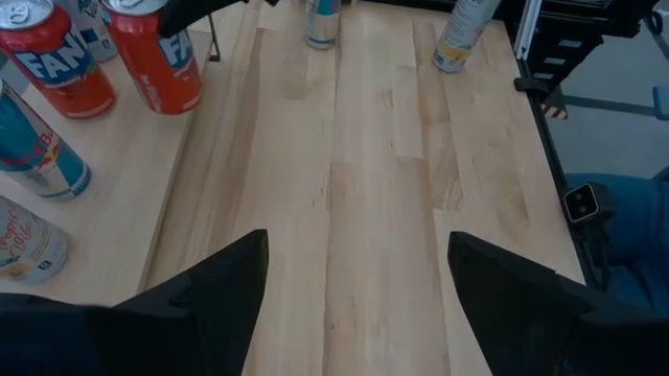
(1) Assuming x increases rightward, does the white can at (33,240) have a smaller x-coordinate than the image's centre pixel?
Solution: Yes.
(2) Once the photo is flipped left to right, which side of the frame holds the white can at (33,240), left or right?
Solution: Right.
